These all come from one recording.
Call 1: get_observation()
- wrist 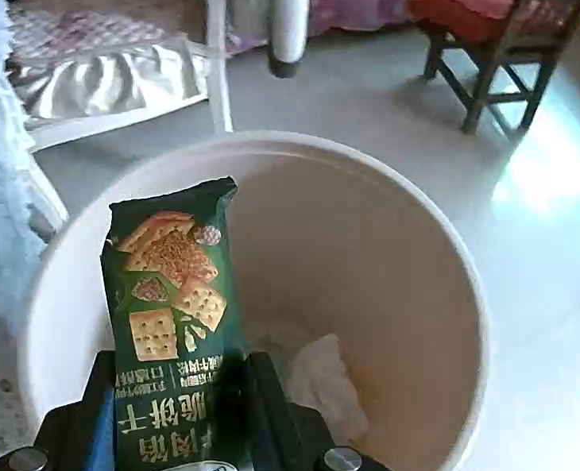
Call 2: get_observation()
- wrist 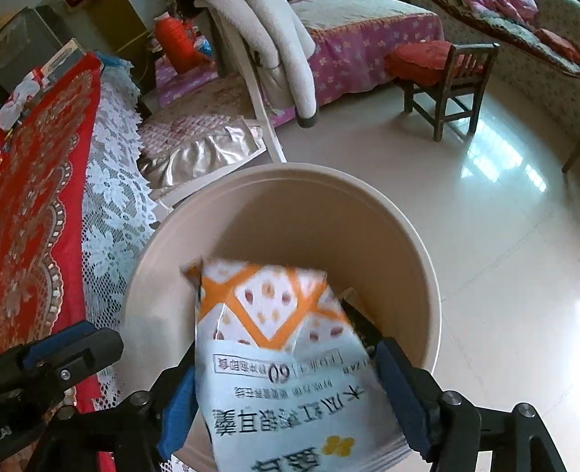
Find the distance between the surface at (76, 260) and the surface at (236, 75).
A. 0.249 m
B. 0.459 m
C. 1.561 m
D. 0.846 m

D

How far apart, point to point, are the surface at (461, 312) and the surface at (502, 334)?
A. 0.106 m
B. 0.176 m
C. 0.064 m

B

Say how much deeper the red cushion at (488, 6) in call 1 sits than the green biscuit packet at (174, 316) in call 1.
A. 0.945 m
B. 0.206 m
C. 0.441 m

A

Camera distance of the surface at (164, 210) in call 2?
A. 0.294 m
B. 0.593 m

B

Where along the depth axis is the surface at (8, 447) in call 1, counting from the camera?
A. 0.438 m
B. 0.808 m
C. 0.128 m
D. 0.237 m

D

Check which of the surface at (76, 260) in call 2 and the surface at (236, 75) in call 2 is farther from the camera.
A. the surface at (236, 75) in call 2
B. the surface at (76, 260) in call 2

A

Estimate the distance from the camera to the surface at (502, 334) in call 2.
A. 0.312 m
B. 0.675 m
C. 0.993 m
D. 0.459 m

B

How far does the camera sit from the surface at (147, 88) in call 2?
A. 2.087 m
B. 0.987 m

A

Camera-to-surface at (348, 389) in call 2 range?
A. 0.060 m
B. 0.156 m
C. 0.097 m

C

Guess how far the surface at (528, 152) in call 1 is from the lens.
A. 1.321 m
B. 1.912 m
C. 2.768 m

A

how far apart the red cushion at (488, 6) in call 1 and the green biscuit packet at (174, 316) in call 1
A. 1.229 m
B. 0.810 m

A

